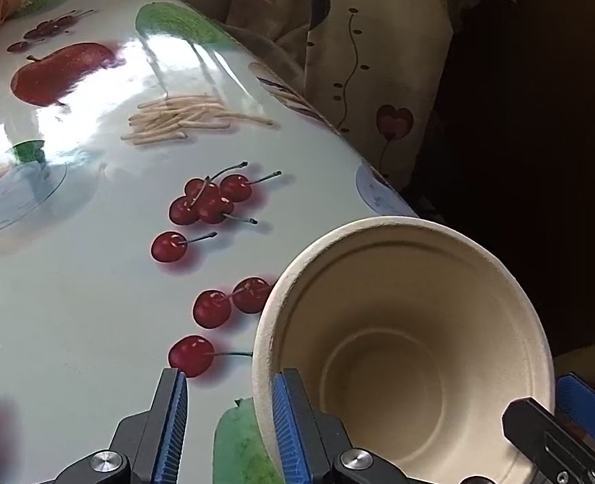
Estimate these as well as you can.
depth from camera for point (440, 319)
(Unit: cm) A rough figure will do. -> 19 cm
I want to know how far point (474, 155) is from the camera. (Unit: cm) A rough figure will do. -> 81 cm
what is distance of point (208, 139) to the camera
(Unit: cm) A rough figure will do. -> 24 cm
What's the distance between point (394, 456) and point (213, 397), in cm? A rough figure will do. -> 8 cm
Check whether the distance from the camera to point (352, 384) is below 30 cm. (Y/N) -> Y
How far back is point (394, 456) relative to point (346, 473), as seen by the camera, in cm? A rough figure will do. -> 9 cm
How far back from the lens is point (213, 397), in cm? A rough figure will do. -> 16 cm
